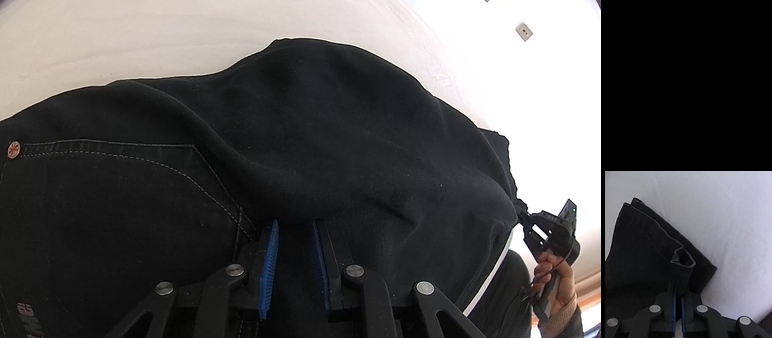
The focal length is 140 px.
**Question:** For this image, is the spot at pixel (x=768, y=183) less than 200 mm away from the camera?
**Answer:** yes

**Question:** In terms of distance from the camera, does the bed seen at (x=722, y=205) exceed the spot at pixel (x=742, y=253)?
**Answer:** yes

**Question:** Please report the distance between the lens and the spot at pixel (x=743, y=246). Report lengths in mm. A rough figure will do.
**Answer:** 114

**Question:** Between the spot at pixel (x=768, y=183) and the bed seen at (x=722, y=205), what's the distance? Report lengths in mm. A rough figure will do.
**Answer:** 57

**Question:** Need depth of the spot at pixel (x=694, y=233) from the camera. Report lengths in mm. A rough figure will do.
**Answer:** 147

